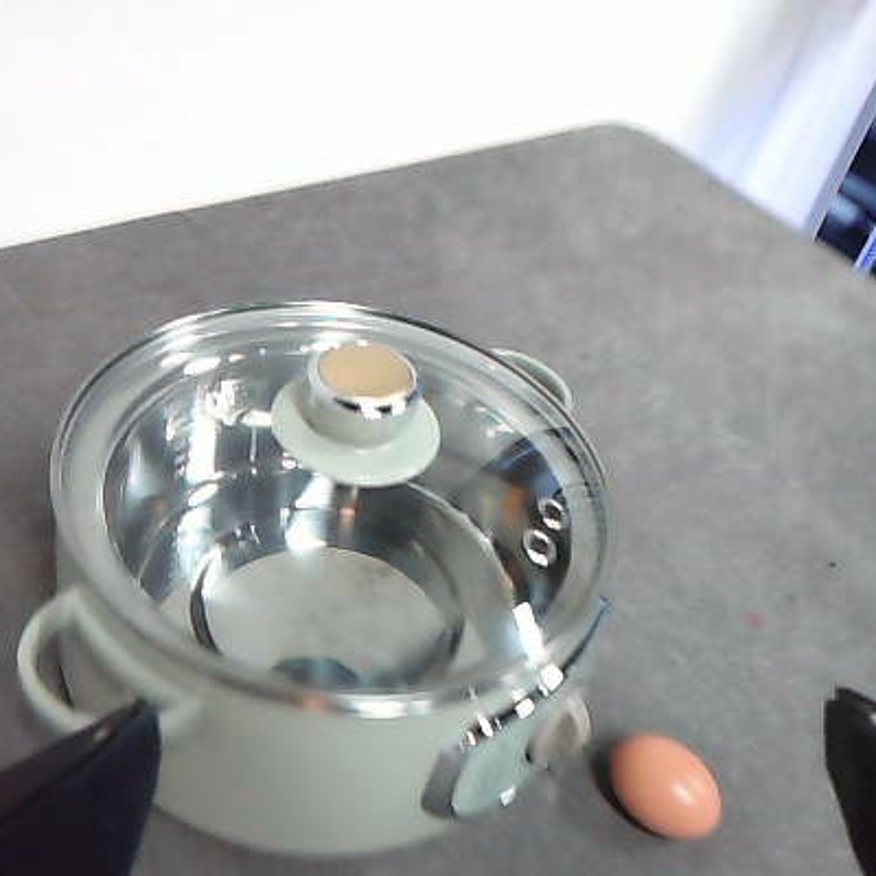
- If the robot picked up the egg, would it need to carry it left or right to reach the lid?
= left
- Hey, quick question: would the egg be narrow enough for the gripper if the fingers open to 5 inches?
= Yes
- To get to the lid, what vertical direction in the photo does the egg need to move in?
= up
